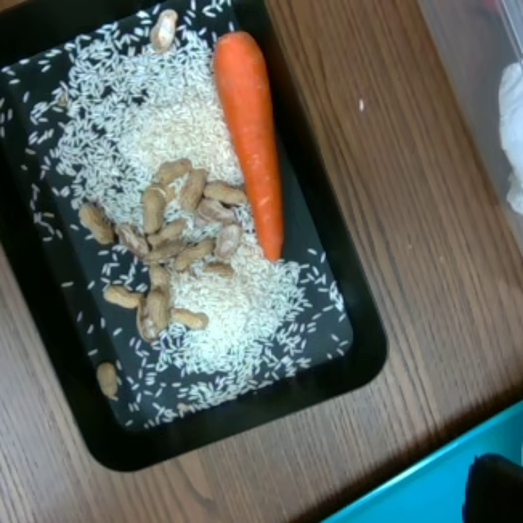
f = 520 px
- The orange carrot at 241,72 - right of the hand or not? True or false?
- true
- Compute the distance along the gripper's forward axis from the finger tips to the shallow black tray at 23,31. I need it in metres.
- 0.269 m ahead.
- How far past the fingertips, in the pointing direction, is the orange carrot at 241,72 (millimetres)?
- That'd be 247 mm.
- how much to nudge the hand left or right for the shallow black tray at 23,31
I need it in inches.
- Probably 4.5 in left.
